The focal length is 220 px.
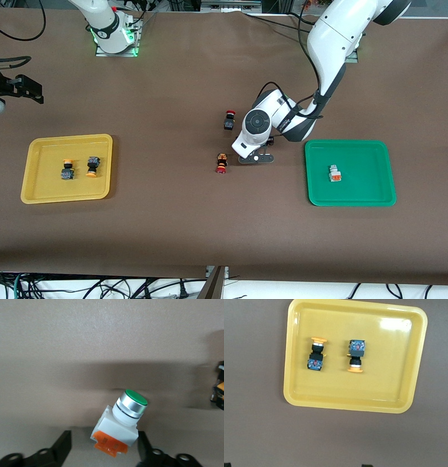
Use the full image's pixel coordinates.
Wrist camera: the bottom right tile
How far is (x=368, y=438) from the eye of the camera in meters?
0.622

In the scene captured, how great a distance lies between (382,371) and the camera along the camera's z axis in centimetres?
59.1

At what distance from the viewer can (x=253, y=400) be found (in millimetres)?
564

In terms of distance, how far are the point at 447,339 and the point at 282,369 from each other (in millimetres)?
428

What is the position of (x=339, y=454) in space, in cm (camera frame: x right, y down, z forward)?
(0.8, 20.3, 62.2)

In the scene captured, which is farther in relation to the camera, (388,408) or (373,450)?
(373,450)

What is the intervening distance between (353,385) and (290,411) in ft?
0.595

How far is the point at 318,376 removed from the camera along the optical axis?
574 mm

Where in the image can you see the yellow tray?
(295, 365)

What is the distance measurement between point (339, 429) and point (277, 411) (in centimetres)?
17.7

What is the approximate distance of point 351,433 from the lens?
2.013 ft

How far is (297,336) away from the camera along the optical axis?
0.544 meters

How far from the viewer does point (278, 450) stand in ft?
1.961

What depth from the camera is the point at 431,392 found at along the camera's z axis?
618 mm

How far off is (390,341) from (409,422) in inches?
9.11

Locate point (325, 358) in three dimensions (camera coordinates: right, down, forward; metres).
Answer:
(-0.026, -0.062, 0.566)

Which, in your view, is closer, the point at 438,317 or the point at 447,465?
the point at 438,317
